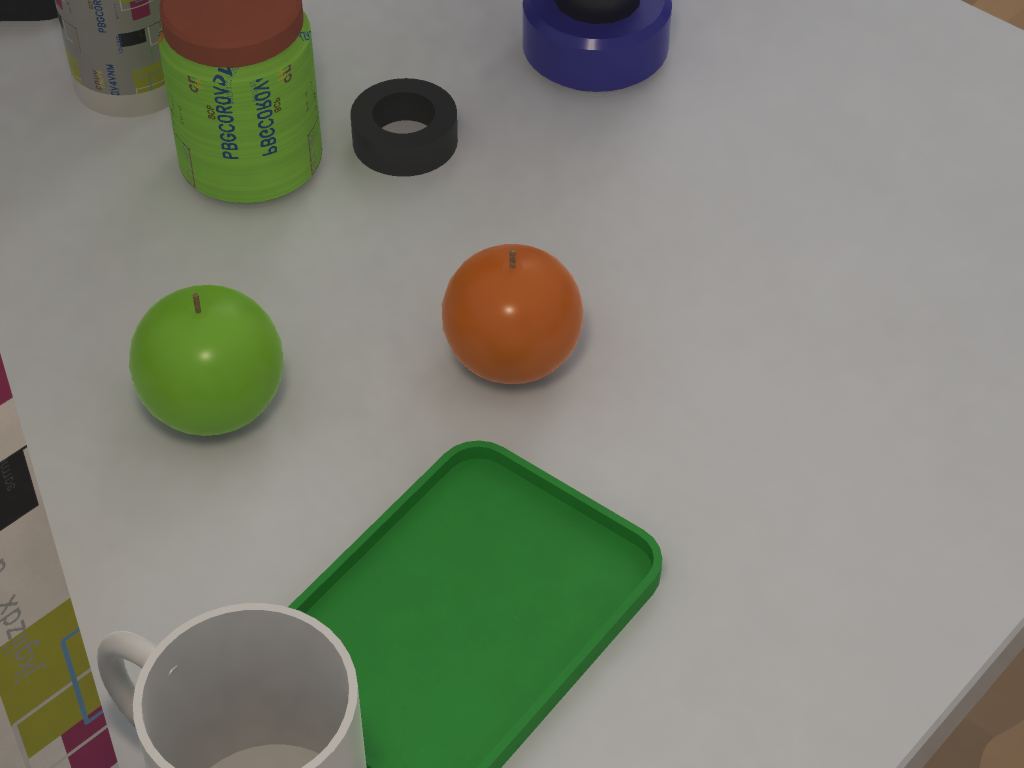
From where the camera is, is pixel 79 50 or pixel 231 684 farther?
pixel 79 50

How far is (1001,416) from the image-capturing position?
0.89 metres

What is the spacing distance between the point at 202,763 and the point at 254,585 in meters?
0.09

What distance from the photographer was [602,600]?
0.82m

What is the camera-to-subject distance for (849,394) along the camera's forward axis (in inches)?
35.45

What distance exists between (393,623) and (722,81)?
384 millimetres

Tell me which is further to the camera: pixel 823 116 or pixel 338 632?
pixel 823 116

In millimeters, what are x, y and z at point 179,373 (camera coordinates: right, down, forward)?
(-141, -4, 840)

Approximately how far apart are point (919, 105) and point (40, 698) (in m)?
0.60

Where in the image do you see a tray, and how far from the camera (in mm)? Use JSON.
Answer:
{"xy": [478, 606], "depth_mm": 819}

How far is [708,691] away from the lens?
795 mm

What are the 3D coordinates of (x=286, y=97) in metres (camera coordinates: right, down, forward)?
(-0.107, -0.136, 0.939)

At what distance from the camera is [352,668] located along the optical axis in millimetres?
689

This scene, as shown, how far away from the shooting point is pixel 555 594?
0.82 meters

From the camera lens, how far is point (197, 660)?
71.6 centimetres

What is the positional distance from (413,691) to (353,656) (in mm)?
30

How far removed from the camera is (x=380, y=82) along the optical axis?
40.03 inches

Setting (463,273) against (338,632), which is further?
(463,273)
